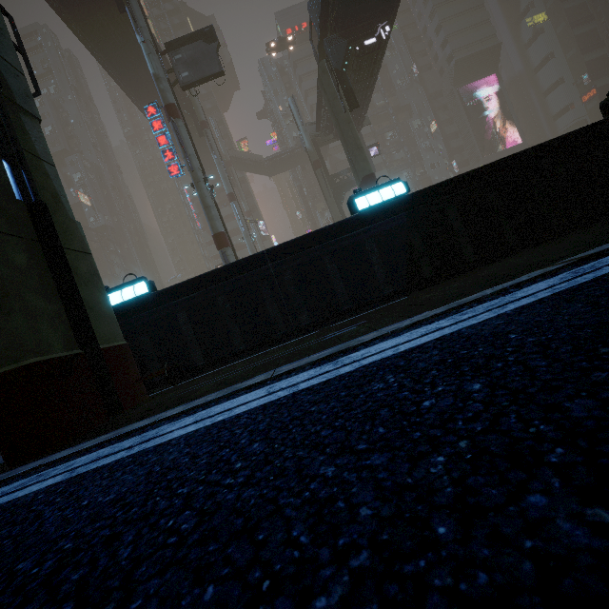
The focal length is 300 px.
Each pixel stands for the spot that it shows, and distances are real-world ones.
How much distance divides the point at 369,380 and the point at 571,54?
102 meters

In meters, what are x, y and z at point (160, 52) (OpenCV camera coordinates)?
(-10.11, -17.65, 21.36)

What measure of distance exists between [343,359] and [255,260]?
4315 millimetres

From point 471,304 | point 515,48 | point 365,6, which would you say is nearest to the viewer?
point 471,304

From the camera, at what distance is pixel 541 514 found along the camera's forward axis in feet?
1.94

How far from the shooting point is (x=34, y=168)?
514 cm

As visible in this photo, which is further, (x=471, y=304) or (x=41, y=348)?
(x=41, y=348)

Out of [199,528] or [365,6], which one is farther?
[365,6]

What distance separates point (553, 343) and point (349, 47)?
26.0 m

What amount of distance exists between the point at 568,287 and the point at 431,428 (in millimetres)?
1917

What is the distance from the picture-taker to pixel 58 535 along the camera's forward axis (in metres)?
1.32

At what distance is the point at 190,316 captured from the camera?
6.34 m

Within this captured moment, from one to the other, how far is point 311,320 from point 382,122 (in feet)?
229

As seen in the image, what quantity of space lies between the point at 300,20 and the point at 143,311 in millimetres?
74676

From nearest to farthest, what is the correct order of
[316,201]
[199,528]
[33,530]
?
[199,528], [33,530], [316,201]

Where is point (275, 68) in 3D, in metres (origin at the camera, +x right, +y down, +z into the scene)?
(-5.65, -45.87, 59.31)

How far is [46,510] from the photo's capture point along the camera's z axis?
1.70 metres

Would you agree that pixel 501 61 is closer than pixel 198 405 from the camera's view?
No

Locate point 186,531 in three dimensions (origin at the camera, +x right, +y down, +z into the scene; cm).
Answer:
(-38, 73, 99)

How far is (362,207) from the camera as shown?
641 cm

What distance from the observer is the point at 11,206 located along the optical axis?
14.2 ft

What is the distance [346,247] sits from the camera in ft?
20.7

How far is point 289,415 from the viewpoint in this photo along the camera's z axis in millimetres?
1729
